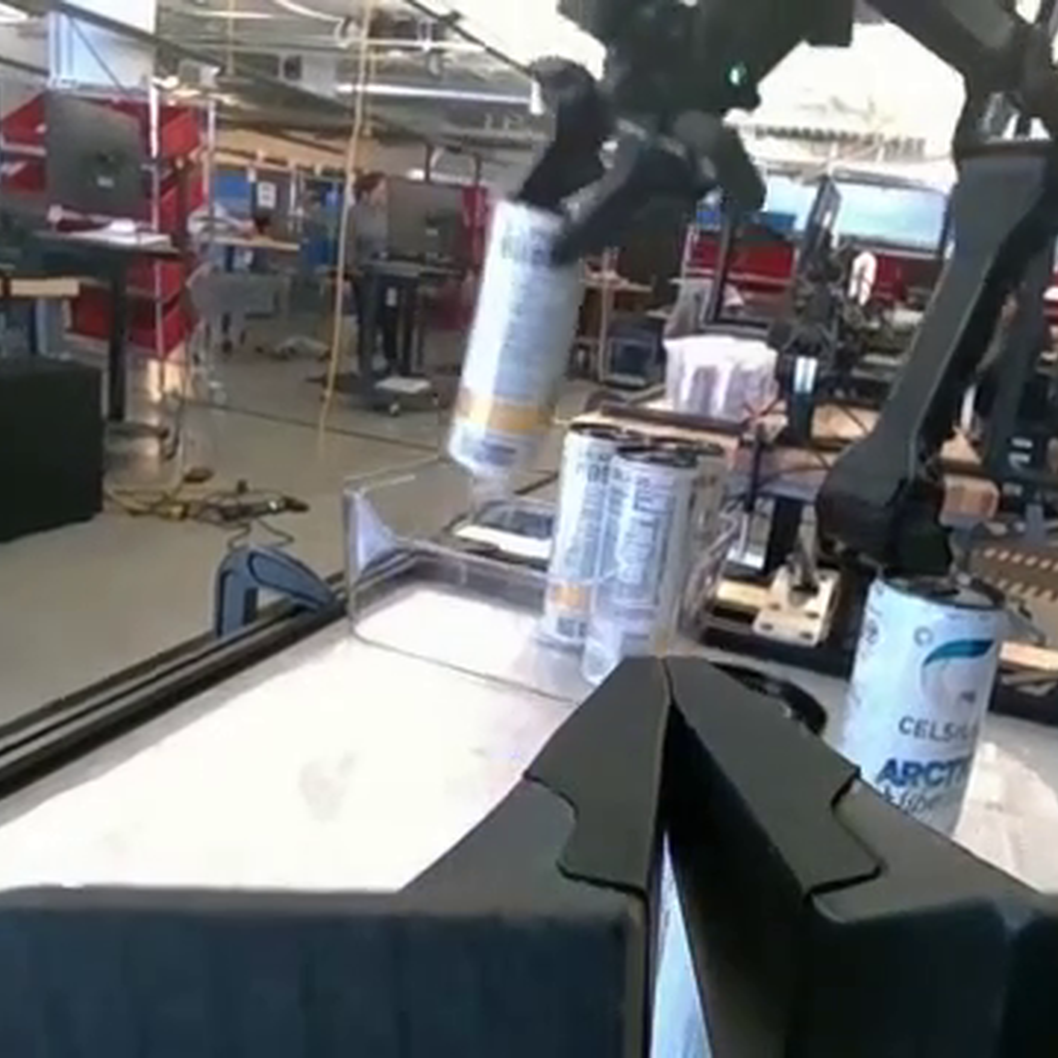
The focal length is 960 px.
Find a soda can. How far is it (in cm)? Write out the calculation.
Position in the image: (595, 439)
Opposite edges: (549, 638), (603, 428)
Apparent size = √((603 − 549)² + (638 − 428)²) = 217 px
Real size ≈ 14.6 cm
Distance from the camera = focal length × real size ÷ apparent size = 960 × 14.6 ÷ 217 = 64.6 cm
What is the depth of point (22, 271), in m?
3.596
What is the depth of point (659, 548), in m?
0.589
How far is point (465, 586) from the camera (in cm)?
79.1
